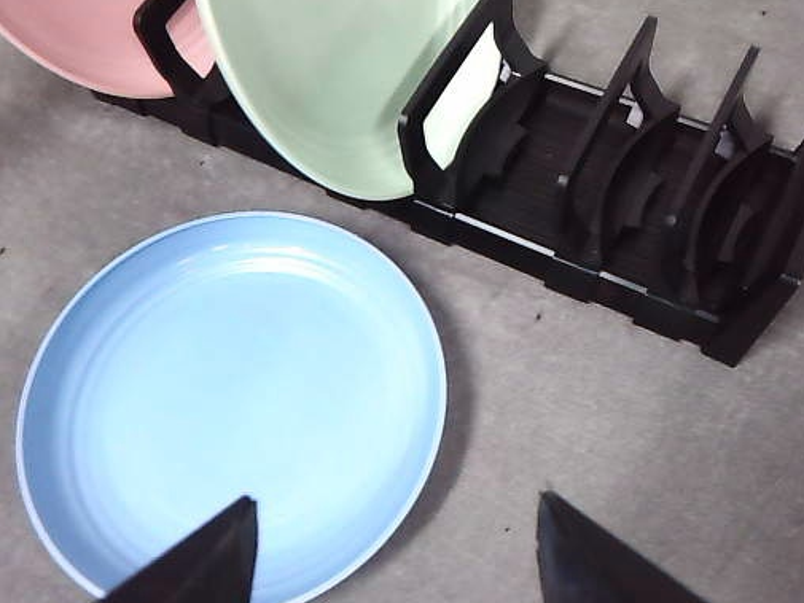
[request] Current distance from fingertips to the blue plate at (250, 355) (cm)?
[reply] Approximately 25.2 centimetres.
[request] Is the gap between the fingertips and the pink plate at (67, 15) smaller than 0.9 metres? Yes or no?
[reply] Yes.
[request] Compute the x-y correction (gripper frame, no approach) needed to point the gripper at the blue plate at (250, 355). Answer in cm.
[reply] Left: 7.3 centimetres; down: 6.4 centimetres.
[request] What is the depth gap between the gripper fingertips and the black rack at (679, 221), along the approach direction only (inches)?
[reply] Approximately 7.6 inches.
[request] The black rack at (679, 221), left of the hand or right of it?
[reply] Right.
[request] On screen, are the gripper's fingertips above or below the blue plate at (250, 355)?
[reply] Below.
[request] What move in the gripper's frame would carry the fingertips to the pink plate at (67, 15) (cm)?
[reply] Left: 17.3 centimetres; up: 9.8 centimetres; forward: 31.7 centimetres.
